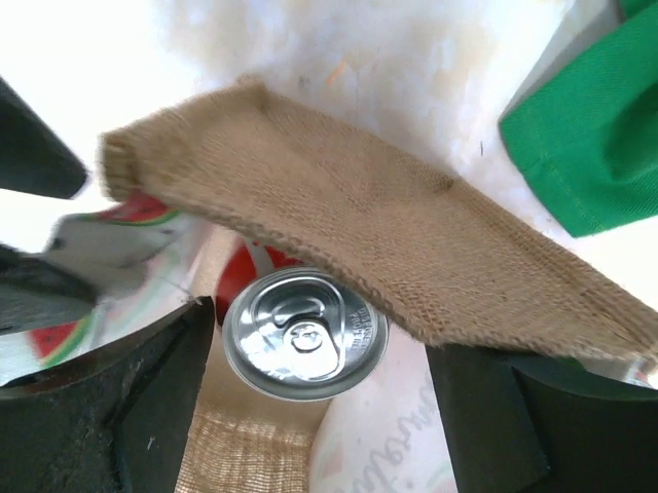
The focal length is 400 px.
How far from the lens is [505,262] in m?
0.13

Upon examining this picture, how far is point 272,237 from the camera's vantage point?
8.3cm

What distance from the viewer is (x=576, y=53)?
0.21 m

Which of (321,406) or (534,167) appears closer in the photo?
(534,167)

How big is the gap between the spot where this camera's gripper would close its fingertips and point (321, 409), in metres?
0.16

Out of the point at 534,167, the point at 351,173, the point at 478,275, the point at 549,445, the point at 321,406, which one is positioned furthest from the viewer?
the point at 321,406

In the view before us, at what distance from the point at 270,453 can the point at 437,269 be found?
21.4 centimetres

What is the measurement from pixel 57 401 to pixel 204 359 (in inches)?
2.98

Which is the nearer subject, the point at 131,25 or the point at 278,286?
the point at 278,286

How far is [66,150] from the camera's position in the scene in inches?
3.84

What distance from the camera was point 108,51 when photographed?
0.640ft

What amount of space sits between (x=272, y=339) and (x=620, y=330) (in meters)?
0.10

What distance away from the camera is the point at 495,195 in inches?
9.41

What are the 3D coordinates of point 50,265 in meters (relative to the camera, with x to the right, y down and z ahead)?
(-0.057, 0.003, 0.081)

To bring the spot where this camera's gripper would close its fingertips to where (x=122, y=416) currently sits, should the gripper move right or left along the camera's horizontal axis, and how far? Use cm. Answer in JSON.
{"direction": "left", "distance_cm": 3.9}

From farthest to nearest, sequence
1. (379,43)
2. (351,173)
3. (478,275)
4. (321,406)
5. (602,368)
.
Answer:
(321,406)
(379,43)
(351,173)
(478,275)
(602,368)

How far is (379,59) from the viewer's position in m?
0.20

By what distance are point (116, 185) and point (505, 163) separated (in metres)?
0.21

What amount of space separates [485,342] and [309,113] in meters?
0.15

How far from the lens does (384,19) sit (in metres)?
0.20

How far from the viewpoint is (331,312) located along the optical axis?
0.13 meters

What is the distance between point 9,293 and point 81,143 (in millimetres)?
173

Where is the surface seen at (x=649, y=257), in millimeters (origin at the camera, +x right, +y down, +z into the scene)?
(212, 5, 264)

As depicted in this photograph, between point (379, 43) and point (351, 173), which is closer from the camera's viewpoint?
point (351, 173)

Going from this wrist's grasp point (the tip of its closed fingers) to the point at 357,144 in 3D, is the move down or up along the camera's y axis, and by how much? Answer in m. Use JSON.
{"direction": "up", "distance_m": 0.073}

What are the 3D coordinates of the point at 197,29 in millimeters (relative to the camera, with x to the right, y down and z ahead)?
(-64, -107, 194)

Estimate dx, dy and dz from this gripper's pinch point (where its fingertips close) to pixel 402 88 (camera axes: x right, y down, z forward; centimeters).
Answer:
(4.2, -10.5, 6.2)
